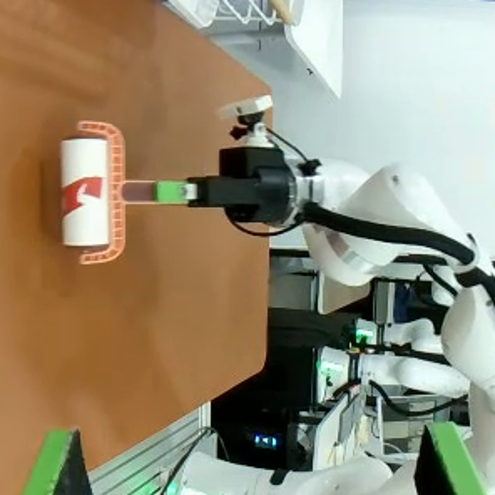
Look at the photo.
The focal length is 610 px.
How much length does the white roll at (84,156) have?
About 9.7 centimeters.
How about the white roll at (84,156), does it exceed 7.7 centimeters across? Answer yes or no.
No.
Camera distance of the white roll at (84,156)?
About 53.6 centimeters.
